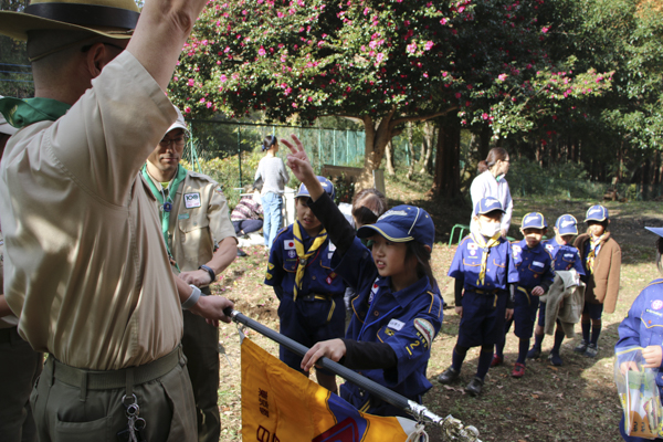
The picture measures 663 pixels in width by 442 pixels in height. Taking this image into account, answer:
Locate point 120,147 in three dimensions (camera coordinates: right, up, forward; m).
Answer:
(-0.48, 0.17, 1.08)

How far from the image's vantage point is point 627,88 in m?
13.8

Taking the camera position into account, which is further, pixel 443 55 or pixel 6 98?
pixel 443 55

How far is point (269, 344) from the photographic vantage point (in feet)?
18.2

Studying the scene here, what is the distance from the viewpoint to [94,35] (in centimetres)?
137

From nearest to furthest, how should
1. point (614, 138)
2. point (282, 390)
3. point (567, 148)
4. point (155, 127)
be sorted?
point (155, 127) → point (282, 390) → point (614, 138) → point (567, 148)

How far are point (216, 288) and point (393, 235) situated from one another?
17.6 ft

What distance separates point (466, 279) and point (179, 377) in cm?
381

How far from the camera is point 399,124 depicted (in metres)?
13.0

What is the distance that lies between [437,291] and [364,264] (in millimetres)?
535

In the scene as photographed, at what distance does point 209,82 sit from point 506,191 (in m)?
6.24

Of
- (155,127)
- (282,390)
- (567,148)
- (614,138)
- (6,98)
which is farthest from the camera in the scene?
(567,148)

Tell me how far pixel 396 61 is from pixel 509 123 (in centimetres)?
260

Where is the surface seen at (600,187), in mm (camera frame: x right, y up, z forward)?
(17855, 2236, 31625)

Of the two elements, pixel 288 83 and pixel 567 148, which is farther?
pixel 567 148

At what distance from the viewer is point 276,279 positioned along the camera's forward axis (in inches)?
159

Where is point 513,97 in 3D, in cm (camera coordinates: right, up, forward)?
(367, 249, 962)

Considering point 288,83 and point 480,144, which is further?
point 480,144

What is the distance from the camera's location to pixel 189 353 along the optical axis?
3062 millimetres

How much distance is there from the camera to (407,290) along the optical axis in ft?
8.21

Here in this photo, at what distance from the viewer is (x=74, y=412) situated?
1.49 m

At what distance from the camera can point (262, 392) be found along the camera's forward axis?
2260 mm

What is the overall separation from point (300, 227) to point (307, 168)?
1441 mm
